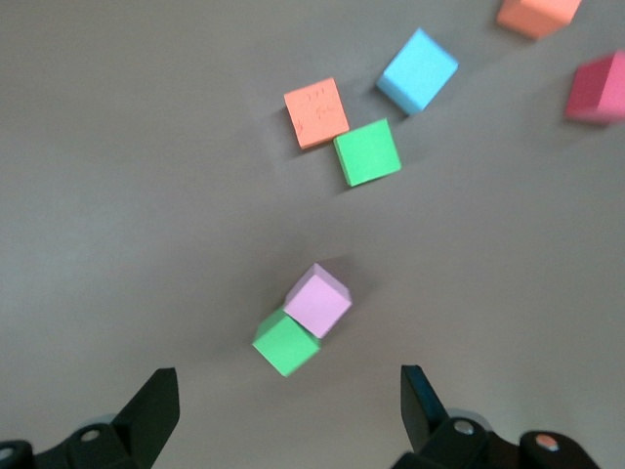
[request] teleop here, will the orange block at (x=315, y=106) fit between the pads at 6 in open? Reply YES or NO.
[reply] YES.
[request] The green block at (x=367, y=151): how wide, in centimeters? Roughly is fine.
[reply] 6 cm.
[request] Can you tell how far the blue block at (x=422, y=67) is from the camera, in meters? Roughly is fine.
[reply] 0.41 m.
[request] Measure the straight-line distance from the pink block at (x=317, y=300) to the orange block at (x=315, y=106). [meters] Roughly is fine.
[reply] 0.23 m.
